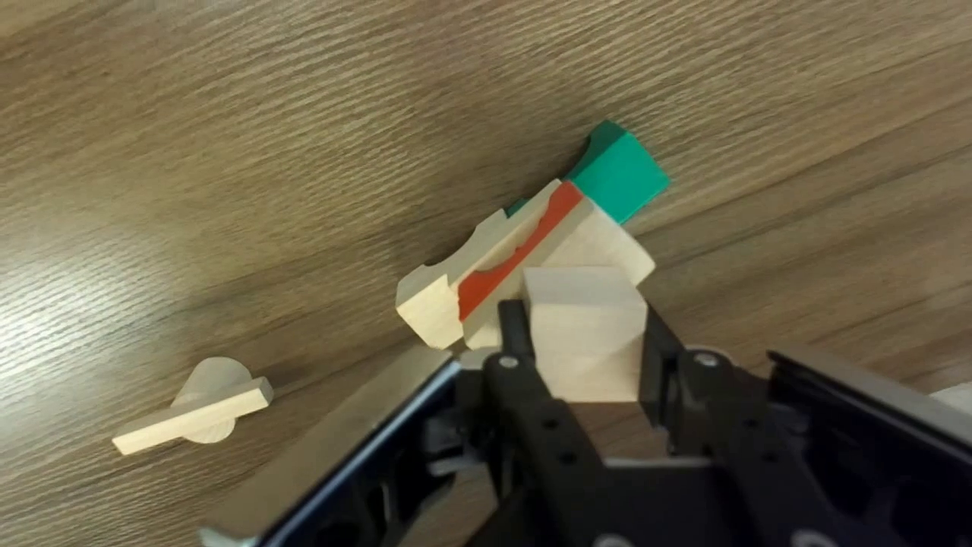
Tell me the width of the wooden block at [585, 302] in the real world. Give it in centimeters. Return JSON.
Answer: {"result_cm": 3.0}
